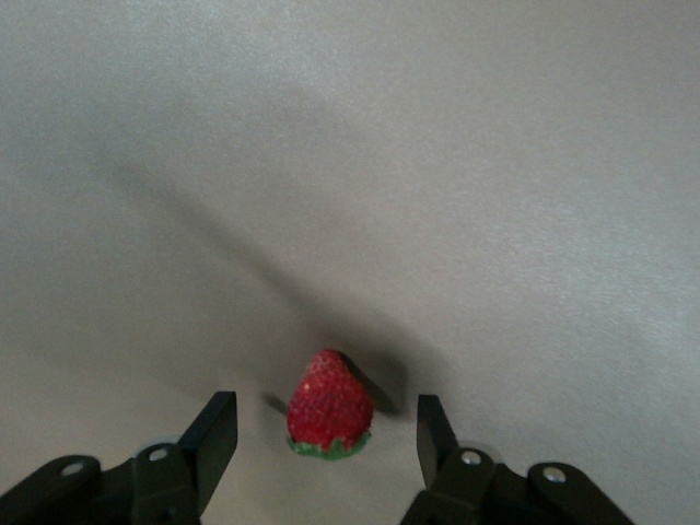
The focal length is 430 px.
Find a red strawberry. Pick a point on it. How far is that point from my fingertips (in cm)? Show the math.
Where the fingertips would meet: pixel (326, 427), depth ≈ 16.4 cm
Red strawberry: pixel (331, 407), depth ≈ 13.9 cm
Forward = object depth − fingertip depth = 13.9 − 16.4 = -2.5 cm
Right of the fingertips ≈ 0.3 cm
Down from the fingertips ≈ -1.6 cm
Distance = √(forward² + right² + down²) = √((-2.5)² + 0.3² + (-1.6)²) = 3.0 cm
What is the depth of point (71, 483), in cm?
9.7
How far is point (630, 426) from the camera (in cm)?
15.2
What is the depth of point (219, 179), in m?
0.15
